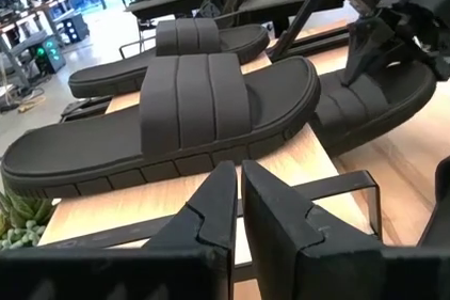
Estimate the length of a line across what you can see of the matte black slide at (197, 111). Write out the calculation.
Actual size: about 24.6 cm
Edges: (8, 149), (318, 87)
Size in the image = sqrt((318 - 8)^2 + (149 - 87)^2) = 316 px
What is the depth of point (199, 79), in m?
0.239
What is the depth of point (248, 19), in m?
1.037
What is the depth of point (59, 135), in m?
0.283
